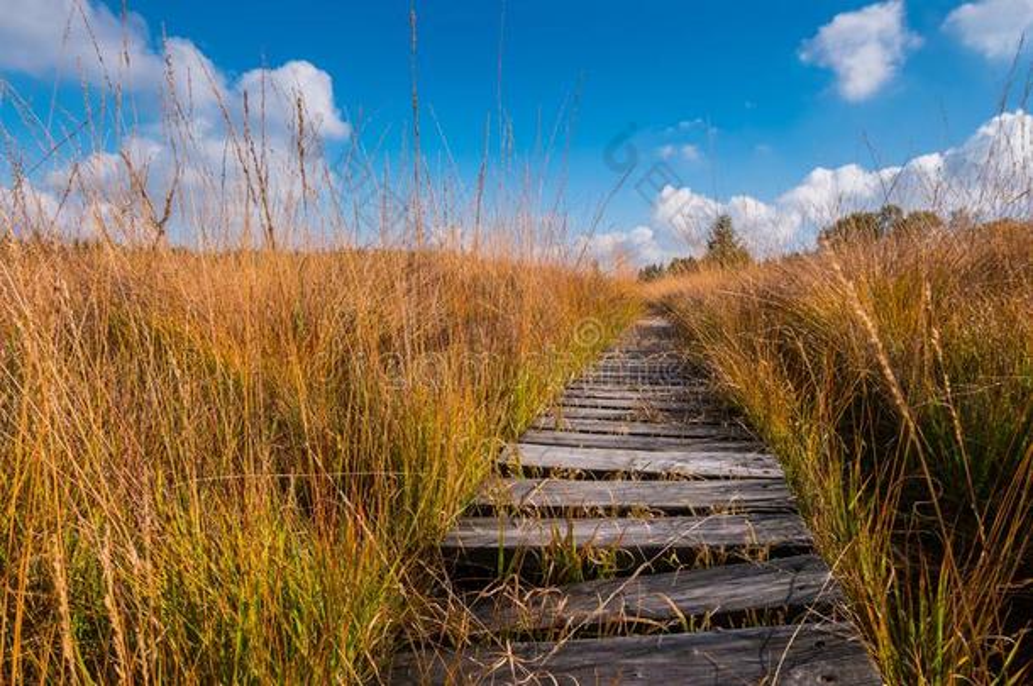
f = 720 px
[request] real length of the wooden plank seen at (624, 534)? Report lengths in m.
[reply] around 0.98 meters
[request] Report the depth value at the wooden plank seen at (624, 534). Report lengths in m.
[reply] around 1.92 meters
